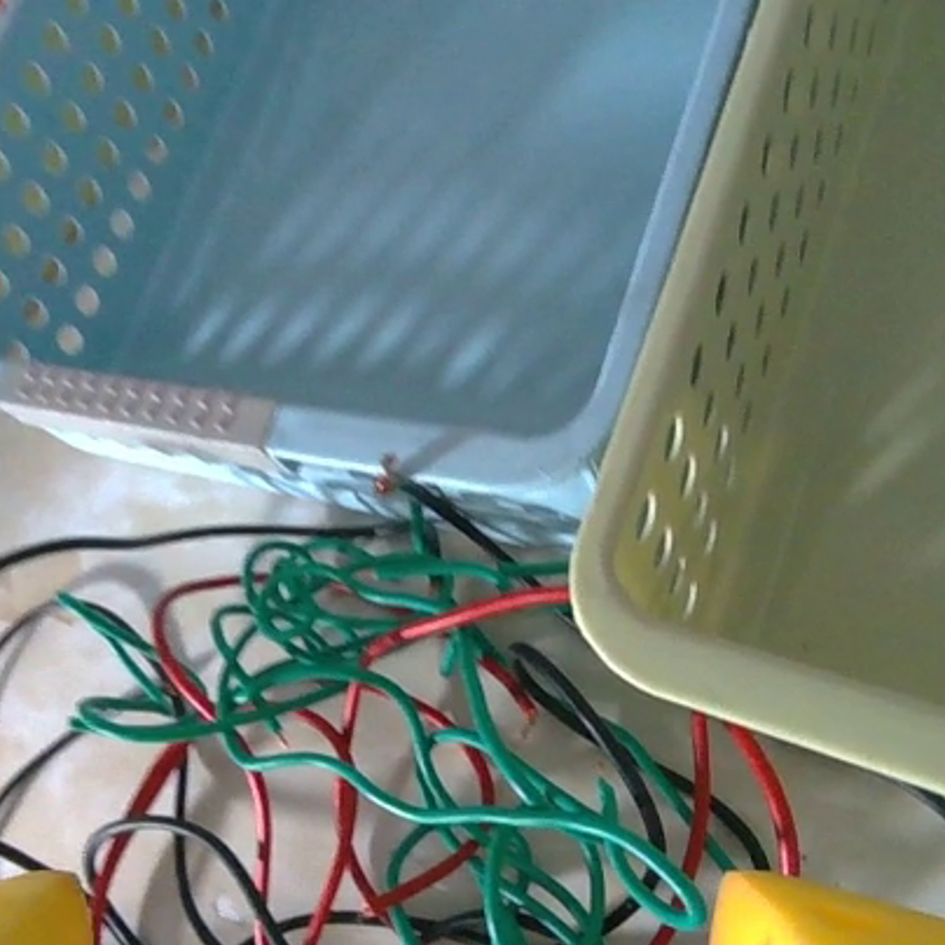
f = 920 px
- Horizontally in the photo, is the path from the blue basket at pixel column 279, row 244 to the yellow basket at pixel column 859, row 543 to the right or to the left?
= right
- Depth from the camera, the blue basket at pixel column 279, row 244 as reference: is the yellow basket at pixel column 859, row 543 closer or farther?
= closer
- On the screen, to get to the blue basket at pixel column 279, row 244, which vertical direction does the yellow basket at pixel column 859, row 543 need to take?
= up
